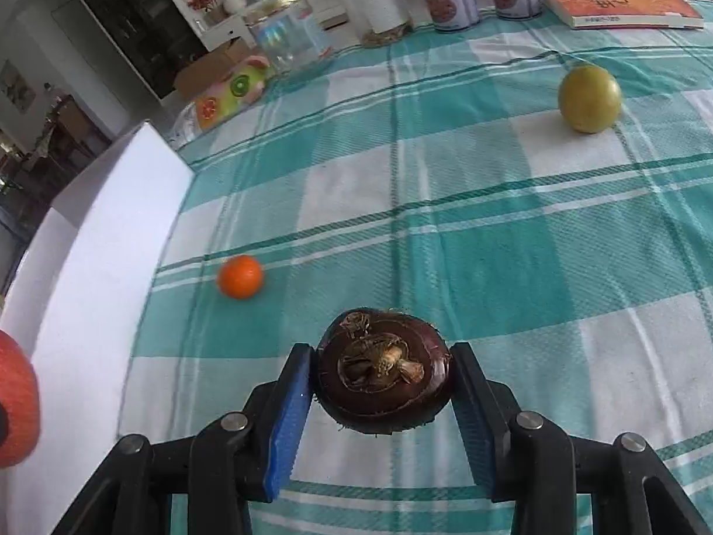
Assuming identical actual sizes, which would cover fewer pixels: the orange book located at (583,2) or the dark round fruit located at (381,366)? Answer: the orange book
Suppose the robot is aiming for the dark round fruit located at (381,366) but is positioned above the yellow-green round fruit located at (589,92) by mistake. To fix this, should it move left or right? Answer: left
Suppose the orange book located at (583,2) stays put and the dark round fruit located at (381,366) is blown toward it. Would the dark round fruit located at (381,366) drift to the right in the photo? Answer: yes
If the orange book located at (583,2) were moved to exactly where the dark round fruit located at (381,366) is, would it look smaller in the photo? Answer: no
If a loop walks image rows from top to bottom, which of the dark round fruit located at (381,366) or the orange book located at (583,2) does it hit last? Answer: the dark round fruit
